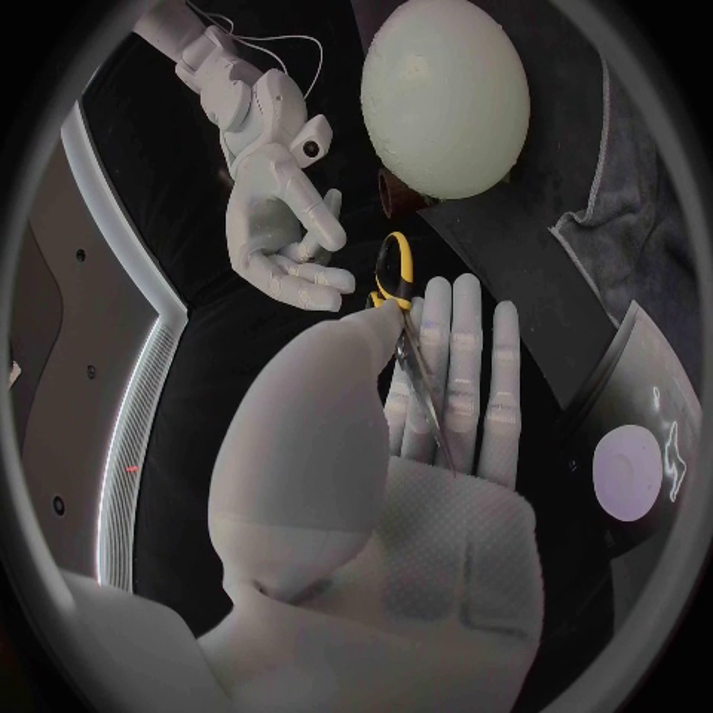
Which of pixel 211,419 or pixel 370,176 is the shorter distance from the camera?
pixel 211,419
Which is the closer of the two, pixel 189,300 or pixel 462,187?
pixel 462,187
Looking at this photo, what's the depth of pixel 511,288? Use centimetres.
23.2
For this image, is pixel 230,376 less than 100 cm away from the camera?
yes
